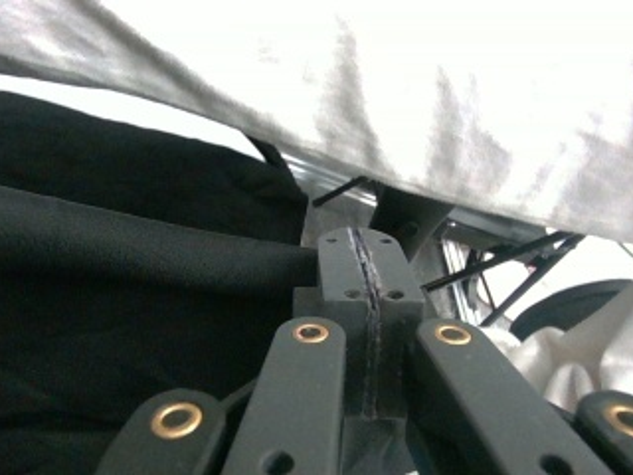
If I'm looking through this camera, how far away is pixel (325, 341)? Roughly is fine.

Approx. 7 cm.

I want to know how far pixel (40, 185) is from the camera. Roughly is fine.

Approx. 20 cm.

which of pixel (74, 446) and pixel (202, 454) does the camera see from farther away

Pixel (74, 446).

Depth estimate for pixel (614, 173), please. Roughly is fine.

Approx. 26 cm.

